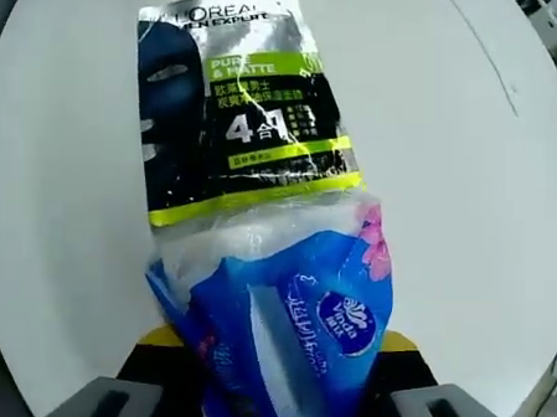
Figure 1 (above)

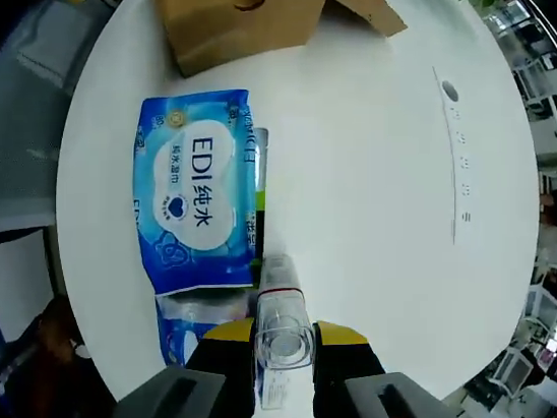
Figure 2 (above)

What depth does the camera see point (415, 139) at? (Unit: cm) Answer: Roughly 22.6 centimetres.
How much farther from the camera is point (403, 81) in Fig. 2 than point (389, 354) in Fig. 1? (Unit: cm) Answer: 15.1 centimetres.
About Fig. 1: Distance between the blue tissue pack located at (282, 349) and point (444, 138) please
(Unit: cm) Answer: Roughly 19.8 centimetres.
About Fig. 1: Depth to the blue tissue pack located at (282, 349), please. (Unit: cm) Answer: Roughly 6.0 centimetres.
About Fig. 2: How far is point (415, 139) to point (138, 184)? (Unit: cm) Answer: Roughly 31.6 centimetres.
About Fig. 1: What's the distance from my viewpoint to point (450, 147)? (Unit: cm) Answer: Roughly 17.5 centimetres.
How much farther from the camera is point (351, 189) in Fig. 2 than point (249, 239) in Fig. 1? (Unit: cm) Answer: 14.4 centimetres.
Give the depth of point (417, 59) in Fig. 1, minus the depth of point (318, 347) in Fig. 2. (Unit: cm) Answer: 10.5 centimetres.
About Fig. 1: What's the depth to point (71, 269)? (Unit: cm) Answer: Roughly 11.5 centimetres.
